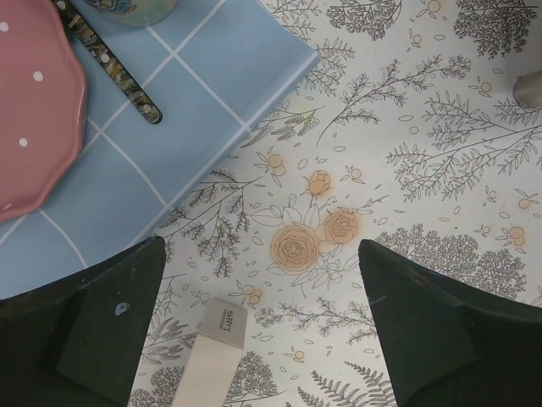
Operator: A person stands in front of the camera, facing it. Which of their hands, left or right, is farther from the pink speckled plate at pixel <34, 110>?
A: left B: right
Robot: A
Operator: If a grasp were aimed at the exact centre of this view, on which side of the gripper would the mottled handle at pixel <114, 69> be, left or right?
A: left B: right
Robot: A
